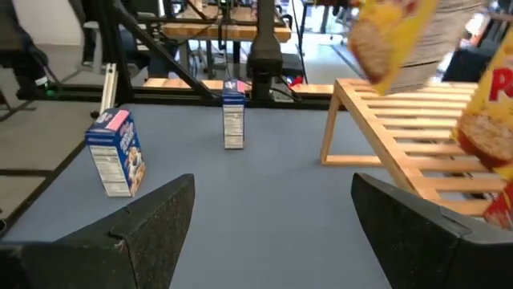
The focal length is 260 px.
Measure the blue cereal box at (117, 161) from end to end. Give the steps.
Actual span ≈ 13.5 cm
Edge pixels: (104, 111), (127, 196)
Apparent span = √((127 − 104)² + (196 − 111)²) = 88 px
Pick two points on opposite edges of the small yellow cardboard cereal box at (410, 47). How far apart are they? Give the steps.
Actual span ≈ 7.9 cm
Edge pixels: (349, 47), (454, 47)
Apparent span = 454 − 349 = 105 px
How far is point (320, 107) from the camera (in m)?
0.706
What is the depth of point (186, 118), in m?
0.641
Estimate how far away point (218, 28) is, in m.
1.505
